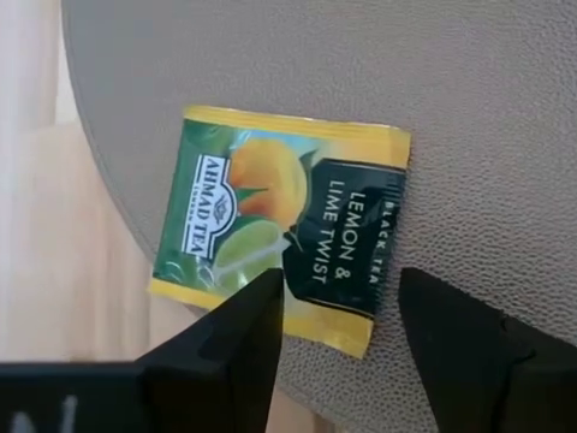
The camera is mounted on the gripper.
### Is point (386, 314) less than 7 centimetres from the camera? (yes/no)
No

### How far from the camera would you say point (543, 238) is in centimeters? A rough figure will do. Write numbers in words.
Nine centimetres

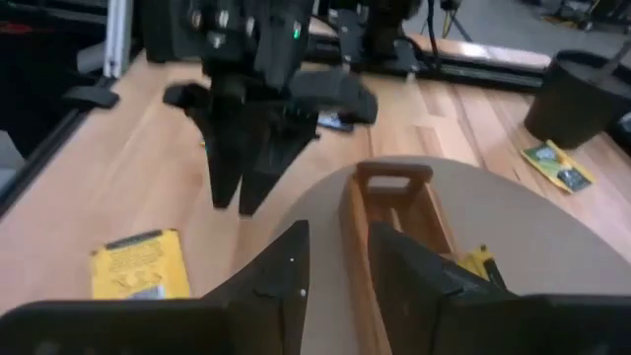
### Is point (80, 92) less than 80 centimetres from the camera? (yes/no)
Yes

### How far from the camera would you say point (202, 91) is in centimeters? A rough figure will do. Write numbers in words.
Twenty-six centimetres

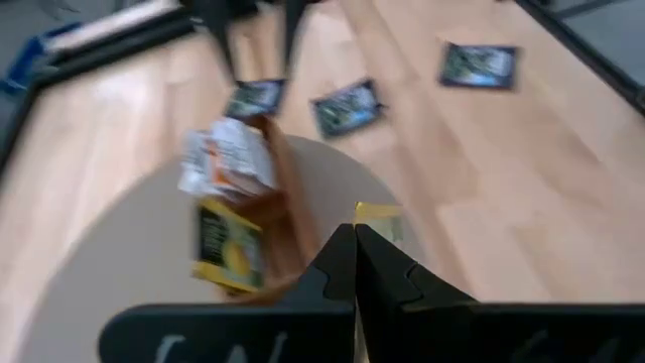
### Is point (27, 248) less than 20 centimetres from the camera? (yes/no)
No

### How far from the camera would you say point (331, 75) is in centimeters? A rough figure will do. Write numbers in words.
Forty centimetres

